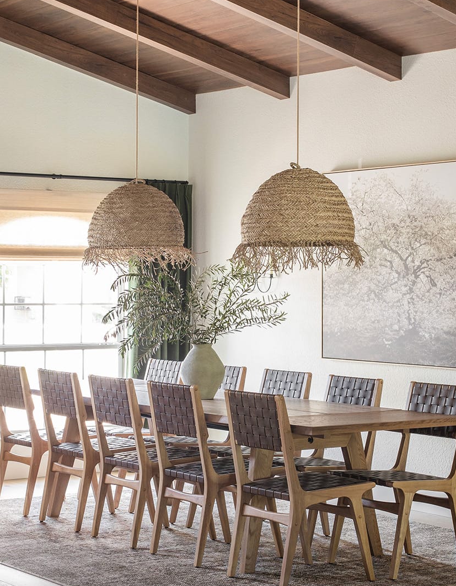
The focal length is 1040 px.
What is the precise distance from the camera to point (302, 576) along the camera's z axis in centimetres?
507

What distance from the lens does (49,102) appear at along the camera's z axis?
26.5 ft

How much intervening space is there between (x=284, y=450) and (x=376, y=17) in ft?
9.76

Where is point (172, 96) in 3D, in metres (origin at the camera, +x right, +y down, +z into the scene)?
(-0.45, -1.61, 8.52)

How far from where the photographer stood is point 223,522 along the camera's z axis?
5724 mm

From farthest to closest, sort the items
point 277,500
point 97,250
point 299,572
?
point 277,500 → point 97,250 → point 299,572

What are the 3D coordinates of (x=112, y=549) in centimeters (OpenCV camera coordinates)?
(-61, 136, 555)

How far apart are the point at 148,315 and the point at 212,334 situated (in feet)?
1.89

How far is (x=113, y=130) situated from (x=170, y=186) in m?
0.65

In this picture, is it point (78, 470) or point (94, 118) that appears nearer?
point (78, 470)

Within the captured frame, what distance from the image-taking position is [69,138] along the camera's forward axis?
8.15 m

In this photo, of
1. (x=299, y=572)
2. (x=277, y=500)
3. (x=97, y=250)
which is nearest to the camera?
(x=299, y=572)

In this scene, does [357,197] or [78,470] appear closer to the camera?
[78,470]

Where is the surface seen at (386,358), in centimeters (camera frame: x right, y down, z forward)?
(106, 44, 697)

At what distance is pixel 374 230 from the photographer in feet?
23.1

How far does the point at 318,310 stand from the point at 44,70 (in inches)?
112

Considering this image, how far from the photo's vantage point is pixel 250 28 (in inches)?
273

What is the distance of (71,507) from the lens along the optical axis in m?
6.74

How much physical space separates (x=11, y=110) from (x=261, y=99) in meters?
1.91

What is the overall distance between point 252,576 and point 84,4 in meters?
3.86

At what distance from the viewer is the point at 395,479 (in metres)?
5.14

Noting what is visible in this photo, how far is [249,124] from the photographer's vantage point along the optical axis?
8108 mm
